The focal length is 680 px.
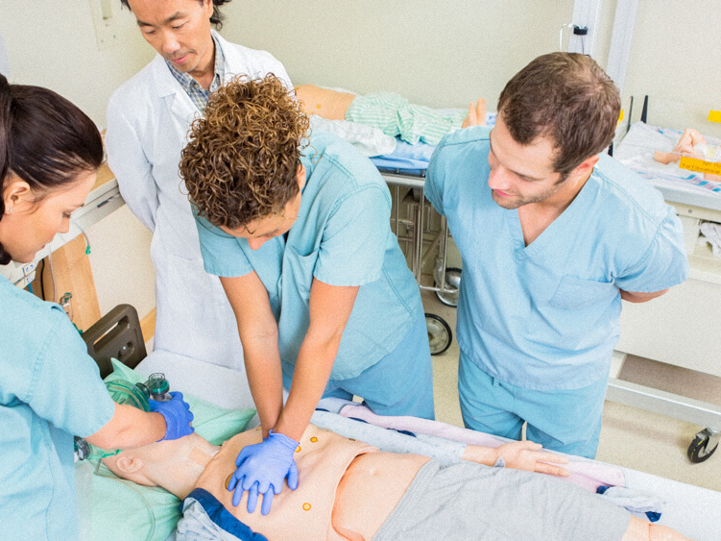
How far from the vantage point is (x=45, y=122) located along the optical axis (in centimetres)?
85

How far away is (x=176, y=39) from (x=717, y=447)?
2.20 meters

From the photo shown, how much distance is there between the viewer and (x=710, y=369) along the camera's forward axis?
2.43m

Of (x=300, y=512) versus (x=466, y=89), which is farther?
(x=466, y=89)

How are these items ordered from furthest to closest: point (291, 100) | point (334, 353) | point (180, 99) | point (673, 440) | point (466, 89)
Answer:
1. point (466, 89)
2. point (673, 440)
3. point (180, 99)
4. point (334, 353)
5. point (291, 100)

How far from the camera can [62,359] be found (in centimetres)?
91

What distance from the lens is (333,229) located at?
49.1 inches

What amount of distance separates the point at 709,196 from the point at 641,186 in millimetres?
929

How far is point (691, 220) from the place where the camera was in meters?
2.32

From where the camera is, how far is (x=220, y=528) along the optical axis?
1.37 m

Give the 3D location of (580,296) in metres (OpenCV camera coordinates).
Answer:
(0.46, 0.05, 1.42)

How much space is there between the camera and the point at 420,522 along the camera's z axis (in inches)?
52.7

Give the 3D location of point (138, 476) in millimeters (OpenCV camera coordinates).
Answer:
(-515, 476, 1559)

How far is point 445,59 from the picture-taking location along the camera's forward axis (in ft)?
9.60

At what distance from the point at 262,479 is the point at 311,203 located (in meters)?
0.56

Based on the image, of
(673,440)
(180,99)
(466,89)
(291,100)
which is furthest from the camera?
(466,89)

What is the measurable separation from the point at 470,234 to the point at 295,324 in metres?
0.42

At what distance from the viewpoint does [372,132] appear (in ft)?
8.38

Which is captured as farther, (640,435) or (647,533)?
(640,435)

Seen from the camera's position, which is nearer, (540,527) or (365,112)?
(540,527)

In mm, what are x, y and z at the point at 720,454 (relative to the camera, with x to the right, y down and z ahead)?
(1243, 634, 2370)

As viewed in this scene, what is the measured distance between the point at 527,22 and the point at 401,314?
1.72m

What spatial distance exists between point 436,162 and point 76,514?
985 mm
